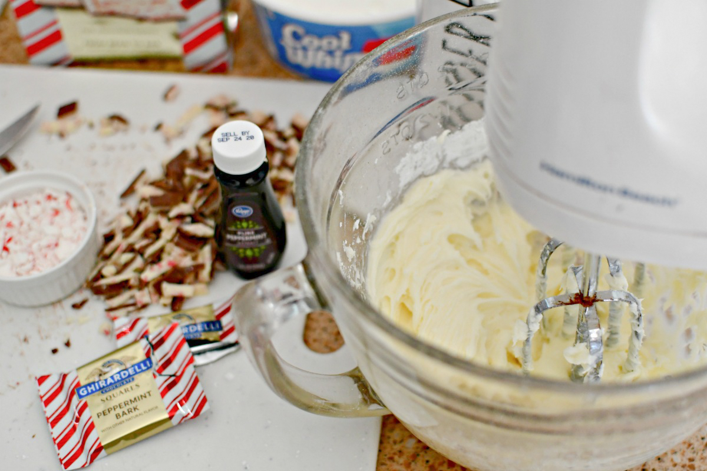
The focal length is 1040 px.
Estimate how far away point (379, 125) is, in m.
0.518
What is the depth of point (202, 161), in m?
0.641
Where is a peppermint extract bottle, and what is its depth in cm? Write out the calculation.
Location: (247, 201)
Endpoints: (235, 120), (257, 276)
Size in pixels = sqrt((257 - 235)**2 + (276 - 120)**2) = 158 px
True size ~ 8.3 cm
Distance from the camera = focal length * true size / size in pixels = 1040 * 8.3 / 158 = 54.6 cm
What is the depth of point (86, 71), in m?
0.698
